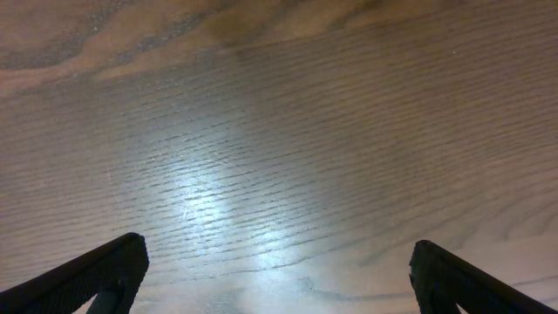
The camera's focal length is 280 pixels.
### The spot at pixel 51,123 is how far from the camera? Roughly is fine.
Close to 176mm.

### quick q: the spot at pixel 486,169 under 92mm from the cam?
no

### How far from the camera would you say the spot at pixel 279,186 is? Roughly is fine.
Depth: 198mm.

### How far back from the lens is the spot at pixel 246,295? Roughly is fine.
Maybe 237mm.

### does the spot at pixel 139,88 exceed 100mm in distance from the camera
yes

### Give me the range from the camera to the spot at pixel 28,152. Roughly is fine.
Close to 183mm.

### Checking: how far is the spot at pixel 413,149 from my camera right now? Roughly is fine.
Approximately 192mm.

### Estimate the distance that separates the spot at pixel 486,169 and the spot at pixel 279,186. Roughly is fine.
My estimate is 147mm.

